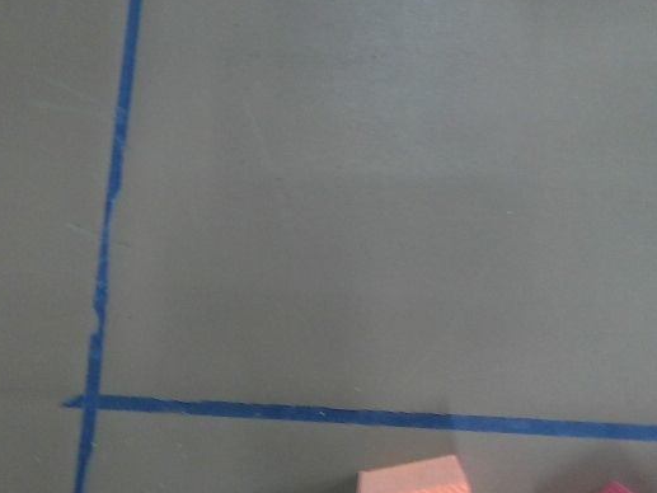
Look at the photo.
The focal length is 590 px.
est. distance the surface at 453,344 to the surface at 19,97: 349mm.
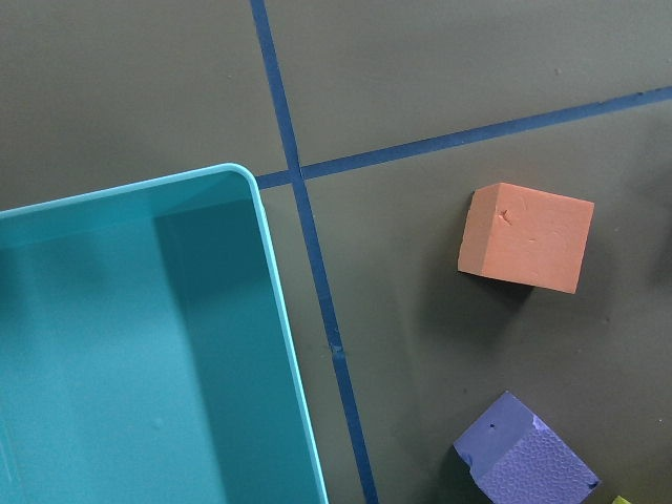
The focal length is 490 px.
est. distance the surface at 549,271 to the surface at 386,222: 117mm.
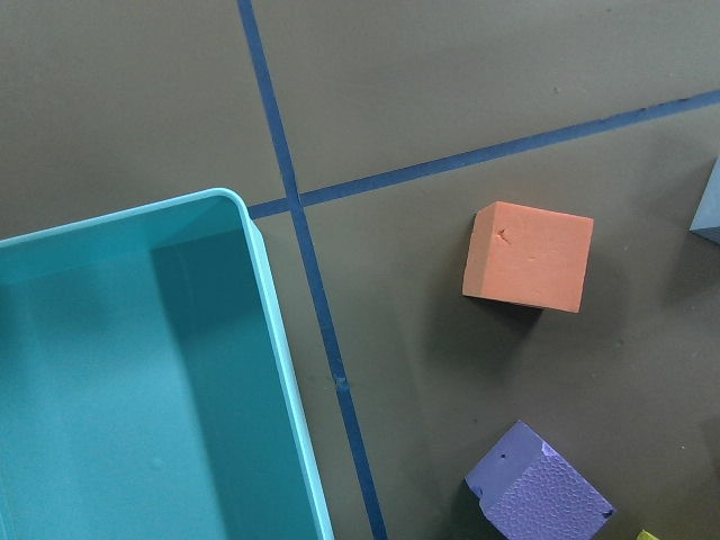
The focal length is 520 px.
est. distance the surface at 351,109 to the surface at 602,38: 193mm.
